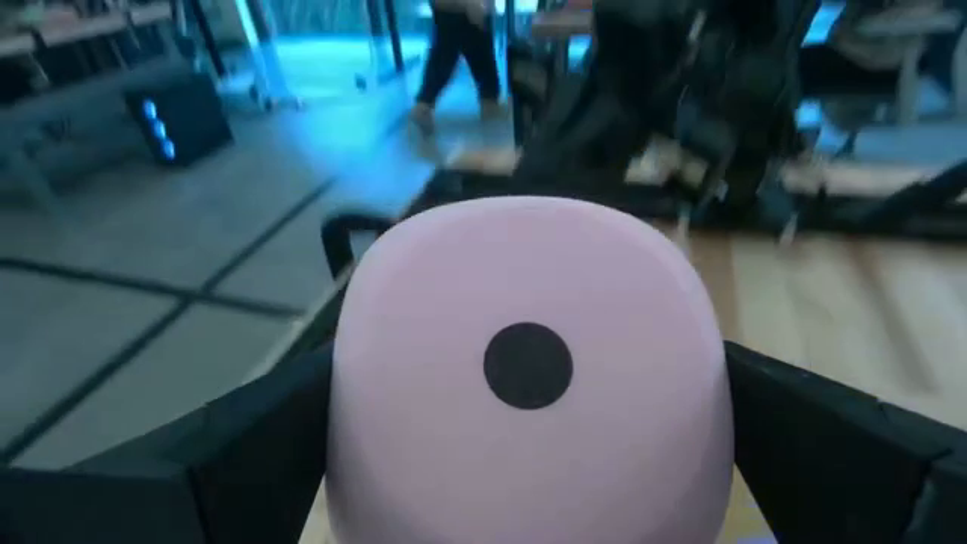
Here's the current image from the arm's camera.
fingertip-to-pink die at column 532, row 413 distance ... 2.1 cm
